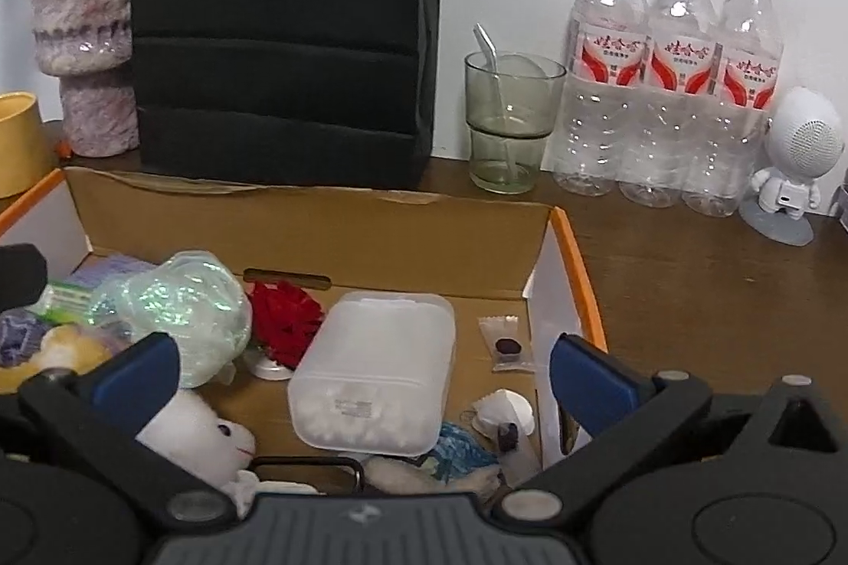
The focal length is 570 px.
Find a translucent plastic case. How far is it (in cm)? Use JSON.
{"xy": [378, 372], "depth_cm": 23.3}
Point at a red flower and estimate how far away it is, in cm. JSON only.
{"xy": [286, 322], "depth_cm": 27.2}
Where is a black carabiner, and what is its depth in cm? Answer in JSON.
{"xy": [320, 469], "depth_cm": 23.7}
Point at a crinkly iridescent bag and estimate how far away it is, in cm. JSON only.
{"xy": [182, 315], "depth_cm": 23.2}
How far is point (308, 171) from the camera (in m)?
0.466
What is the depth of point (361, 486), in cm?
22.0
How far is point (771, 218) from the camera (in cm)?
43.0
